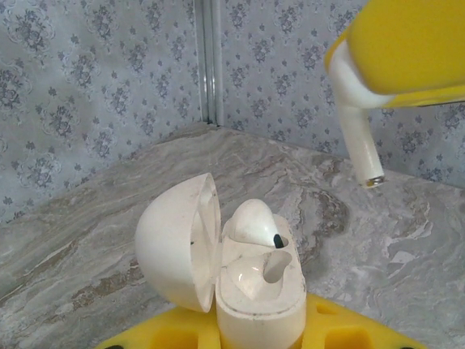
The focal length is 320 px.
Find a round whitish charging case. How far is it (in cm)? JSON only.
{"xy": [193, 261], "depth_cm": 6.5}
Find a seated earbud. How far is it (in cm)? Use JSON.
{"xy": [253, 223], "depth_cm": 8.6}
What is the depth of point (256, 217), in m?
0.087
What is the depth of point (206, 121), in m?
0.825
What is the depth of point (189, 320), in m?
0.071
